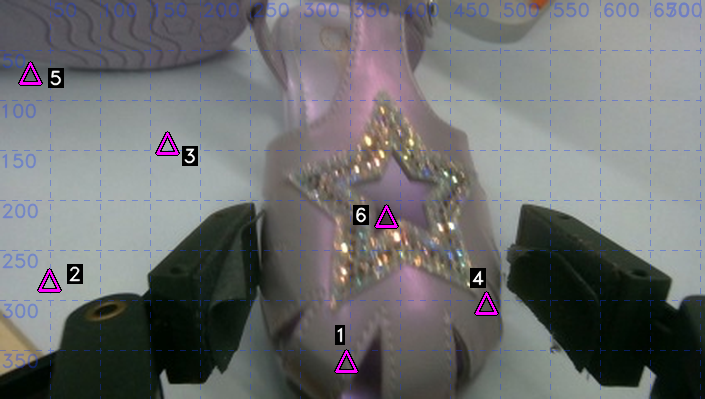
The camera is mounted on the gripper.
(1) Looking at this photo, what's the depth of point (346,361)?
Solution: ~7.0 cm.
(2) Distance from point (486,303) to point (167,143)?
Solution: ~12.6 cm.
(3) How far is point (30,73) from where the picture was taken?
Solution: ~14.9 cm.
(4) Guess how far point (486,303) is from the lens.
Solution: ~8.1 cm.
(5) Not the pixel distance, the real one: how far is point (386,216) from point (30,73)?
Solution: ~16.9 cm.
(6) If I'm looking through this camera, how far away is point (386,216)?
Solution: ~7.2 cm.
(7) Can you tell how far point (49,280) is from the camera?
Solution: ~10.9 cm.
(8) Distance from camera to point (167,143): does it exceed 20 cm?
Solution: No.
